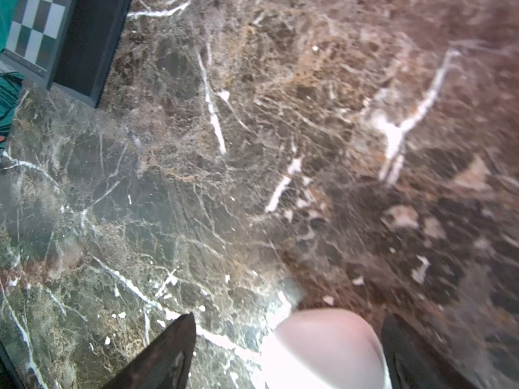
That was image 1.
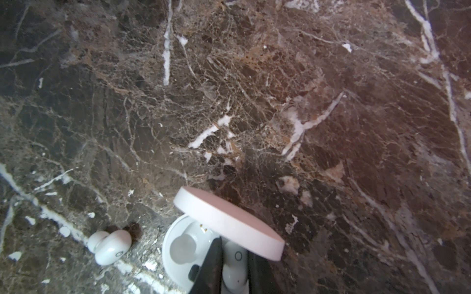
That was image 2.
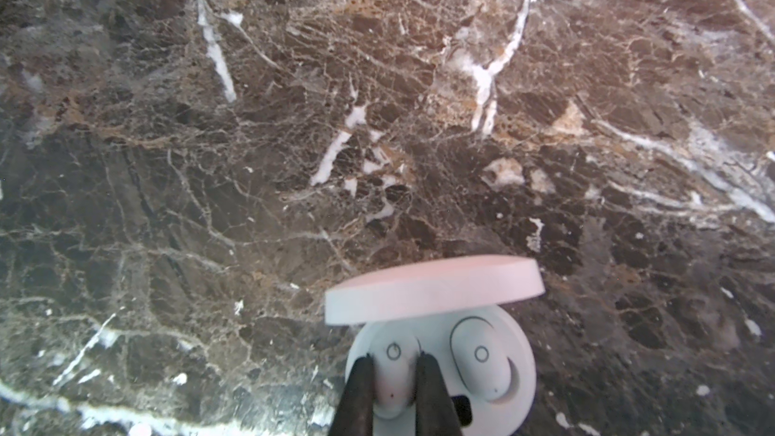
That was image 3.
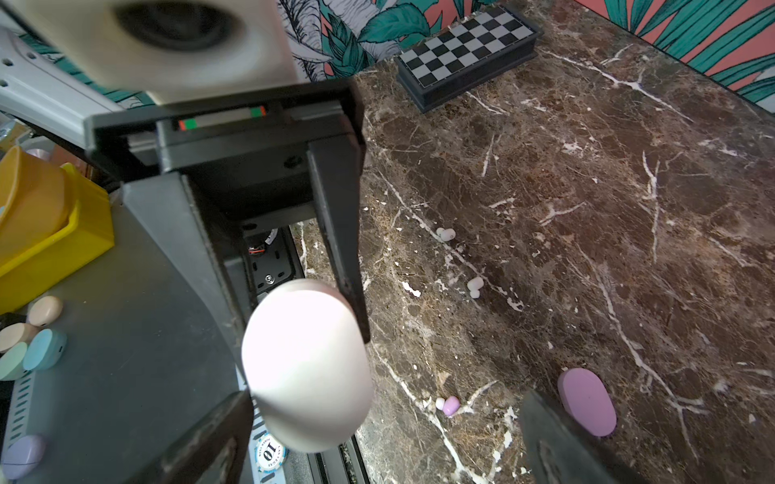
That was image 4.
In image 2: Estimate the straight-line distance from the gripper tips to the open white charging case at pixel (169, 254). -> About 1.5 inches.
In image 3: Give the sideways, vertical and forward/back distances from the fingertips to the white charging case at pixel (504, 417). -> Right 1.4 inches, down 0.4 inches, back 0.3 inches.
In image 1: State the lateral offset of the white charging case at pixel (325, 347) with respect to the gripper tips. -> Right 0.7 inches.
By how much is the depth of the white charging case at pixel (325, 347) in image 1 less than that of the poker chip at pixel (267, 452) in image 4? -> 8.9 inches.
